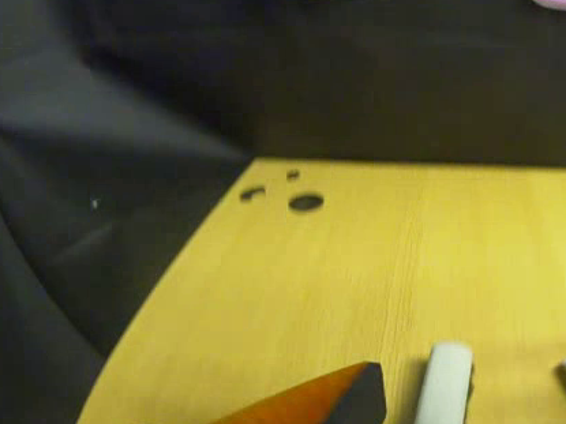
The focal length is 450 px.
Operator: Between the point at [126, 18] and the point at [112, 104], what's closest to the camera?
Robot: From the camera's viewpoint, the closer of the point at [126, 18] and the point at [112, 104] is the point at [126, 18].
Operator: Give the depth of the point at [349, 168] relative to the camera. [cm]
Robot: Measured from the camera, the point at [349, 168] is 77 cm away.
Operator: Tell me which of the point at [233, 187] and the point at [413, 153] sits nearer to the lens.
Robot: Of the point at [233, 187] and the point at [413, 153], nearest the camera position is the point at [413, 153].
